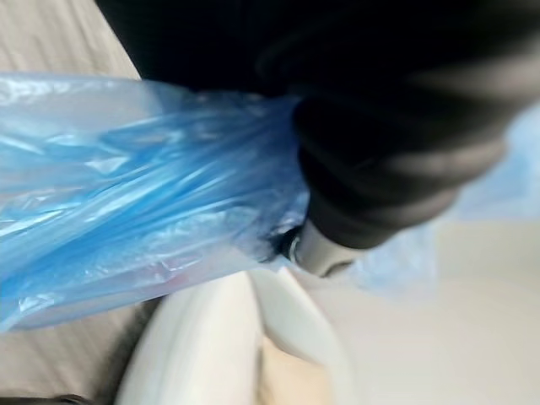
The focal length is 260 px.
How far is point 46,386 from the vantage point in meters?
0.59

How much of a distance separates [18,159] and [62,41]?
38.82 inches

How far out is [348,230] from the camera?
75mm

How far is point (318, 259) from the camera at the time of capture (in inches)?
3.62

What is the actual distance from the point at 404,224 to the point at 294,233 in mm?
43

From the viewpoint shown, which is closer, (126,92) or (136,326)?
(126,92)

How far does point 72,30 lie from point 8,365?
0.91 meters

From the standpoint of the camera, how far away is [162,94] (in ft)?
0.29

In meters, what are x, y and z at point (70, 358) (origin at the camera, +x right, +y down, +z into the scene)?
(-0.503, 0.344, 0.649)

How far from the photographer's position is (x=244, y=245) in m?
0.11

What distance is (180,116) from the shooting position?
0.09 meters

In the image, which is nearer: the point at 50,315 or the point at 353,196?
the point at 353,196

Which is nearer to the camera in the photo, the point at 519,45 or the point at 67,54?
the point at 519,45

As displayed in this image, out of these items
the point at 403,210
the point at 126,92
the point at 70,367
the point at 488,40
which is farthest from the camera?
the point at 70,367

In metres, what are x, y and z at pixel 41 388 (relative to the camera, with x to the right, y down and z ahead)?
(-0.517, 0.377, 0.578)

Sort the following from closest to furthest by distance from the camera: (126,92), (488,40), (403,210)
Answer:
(488,40)
(403,210)
(126,92)

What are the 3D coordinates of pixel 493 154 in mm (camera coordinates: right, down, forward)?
(45, -13, 55)

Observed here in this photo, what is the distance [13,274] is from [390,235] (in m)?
0.12

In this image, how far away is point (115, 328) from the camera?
0.78 meters

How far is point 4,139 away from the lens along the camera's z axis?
0.272ft

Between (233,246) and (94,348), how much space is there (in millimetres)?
832

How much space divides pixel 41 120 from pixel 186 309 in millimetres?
778

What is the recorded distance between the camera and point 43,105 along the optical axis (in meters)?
0.09
